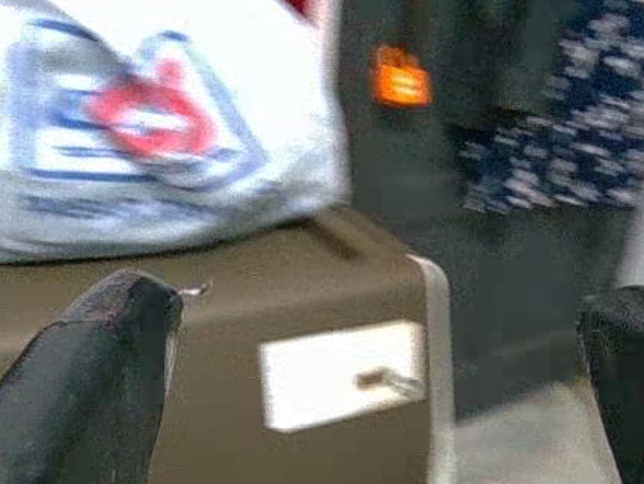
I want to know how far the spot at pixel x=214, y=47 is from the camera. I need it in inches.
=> Around 16.6 in
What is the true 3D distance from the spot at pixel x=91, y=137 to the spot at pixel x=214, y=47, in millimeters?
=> Around 102 mm
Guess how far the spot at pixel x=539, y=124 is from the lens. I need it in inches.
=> Around 39.3 in
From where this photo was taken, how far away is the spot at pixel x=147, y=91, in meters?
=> Around 0.400 m
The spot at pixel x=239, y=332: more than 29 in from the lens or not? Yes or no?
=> No
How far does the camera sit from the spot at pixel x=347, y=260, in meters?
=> Around 0.407 m
